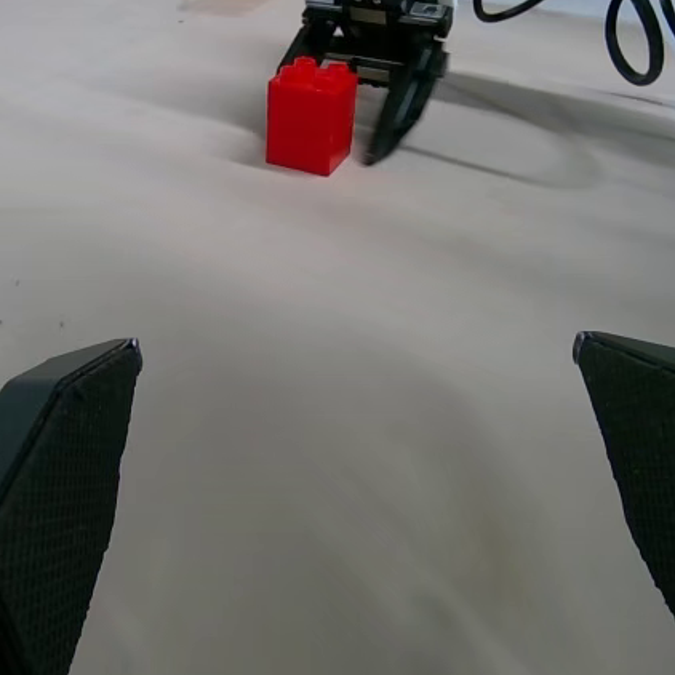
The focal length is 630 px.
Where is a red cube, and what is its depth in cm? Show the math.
Location: (312, 99)
Endpoints: (304, 170), (314, 60)
Span in pixels = sqrt((314 - 304)^2 + (170 - 60)^2) = 110 px
True span ≈ 4.8 cm
Depth = focal length * true span / span in pixels = 630 * 4.8 / 110 = 27.5 cm
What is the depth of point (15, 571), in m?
0.061
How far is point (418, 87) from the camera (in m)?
0.310
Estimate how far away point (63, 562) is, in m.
0.070
